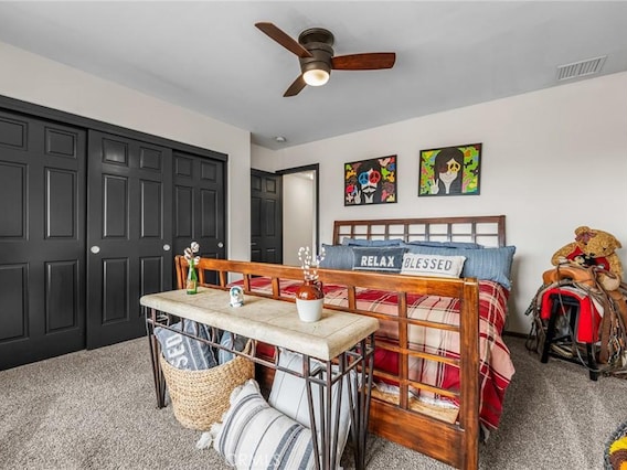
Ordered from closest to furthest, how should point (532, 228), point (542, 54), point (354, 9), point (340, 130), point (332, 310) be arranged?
point (332, 310) < point (354, 9) < point (542, 54) < point (532, 228) < point (340, 130)

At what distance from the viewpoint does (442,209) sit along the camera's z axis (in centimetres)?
354

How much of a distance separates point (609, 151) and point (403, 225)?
6.52 ft

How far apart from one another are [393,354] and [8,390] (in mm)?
2623

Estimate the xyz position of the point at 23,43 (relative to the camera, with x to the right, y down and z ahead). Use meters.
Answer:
(-2.22, -1.47, 2.28)

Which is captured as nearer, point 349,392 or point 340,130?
point 349,392

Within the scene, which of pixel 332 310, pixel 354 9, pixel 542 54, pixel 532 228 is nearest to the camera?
pixel 332 310

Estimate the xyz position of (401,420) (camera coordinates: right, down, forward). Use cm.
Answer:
(40, 86, 137)

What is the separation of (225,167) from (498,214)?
3.30 metres

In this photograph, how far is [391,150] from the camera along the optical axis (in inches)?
154

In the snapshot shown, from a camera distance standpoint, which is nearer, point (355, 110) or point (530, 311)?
point (530, 311)

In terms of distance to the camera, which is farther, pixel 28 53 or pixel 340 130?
pixel 340 130

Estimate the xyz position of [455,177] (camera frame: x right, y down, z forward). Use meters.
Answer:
(1.63, -0.67, 3.43)

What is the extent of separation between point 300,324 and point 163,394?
1218 mm

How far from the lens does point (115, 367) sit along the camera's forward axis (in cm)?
240

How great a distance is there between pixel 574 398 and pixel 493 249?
1253mm

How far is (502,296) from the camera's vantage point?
2358mm

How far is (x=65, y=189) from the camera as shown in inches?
104

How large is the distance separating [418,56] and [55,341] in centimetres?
391

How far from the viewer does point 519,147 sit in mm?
3105

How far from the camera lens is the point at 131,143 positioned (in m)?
3.04

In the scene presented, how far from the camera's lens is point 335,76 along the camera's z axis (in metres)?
2.71

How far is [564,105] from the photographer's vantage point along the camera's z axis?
2882 mm
